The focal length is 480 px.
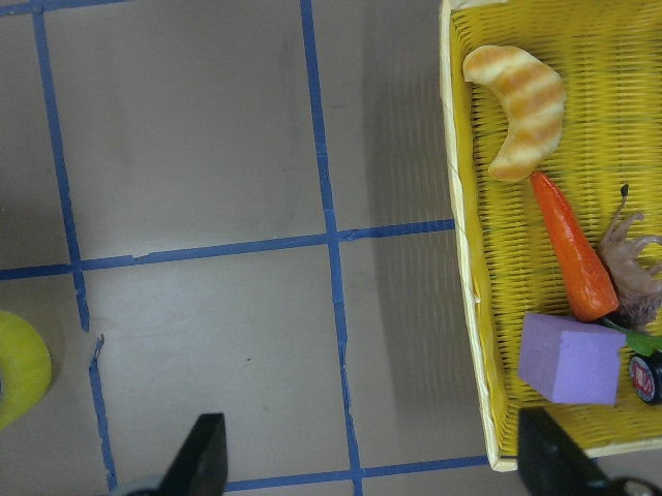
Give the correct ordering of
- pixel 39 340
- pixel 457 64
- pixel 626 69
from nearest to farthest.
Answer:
pixel 457 64, pixel 626 69, pixel 39 340

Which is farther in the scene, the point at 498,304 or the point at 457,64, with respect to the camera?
the point at 498,304

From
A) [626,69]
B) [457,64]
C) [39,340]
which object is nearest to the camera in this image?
[457,64]

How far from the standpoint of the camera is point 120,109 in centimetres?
43.8

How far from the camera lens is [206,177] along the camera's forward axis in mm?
445

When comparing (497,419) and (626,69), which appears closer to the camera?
(497,419)

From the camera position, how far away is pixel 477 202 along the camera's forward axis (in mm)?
431

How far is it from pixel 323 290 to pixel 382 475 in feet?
0.64

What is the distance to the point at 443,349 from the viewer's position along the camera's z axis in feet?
1.51

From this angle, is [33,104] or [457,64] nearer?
[457,64]

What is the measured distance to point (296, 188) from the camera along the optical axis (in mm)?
445

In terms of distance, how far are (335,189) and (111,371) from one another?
0.922 feet

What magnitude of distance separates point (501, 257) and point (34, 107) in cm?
45.0

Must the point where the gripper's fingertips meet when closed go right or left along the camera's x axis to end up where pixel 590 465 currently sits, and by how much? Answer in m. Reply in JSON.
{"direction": "right", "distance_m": 0.048}

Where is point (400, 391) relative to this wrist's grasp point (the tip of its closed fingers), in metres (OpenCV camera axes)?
(0.054, 0.080, 0.306)

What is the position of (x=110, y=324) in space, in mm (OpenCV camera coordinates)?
(-214, 73, 462)

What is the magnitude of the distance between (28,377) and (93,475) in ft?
0.41

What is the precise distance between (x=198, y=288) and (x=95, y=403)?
6.15 inches

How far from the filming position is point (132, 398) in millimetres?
471

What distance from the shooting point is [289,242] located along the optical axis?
0.45 m

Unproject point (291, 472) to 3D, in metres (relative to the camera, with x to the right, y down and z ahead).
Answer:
(-0.041, 0.223, 0.477)

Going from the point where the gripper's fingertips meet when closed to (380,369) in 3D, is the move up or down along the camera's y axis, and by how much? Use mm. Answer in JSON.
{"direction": "down", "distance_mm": 58}

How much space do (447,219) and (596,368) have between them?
0.573 feet

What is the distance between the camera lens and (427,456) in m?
0.47

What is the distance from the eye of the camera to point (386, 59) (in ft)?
1.41

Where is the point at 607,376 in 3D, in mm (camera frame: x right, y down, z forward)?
(226, 104, 392)

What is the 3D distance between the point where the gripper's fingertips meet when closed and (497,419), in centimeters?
28.1
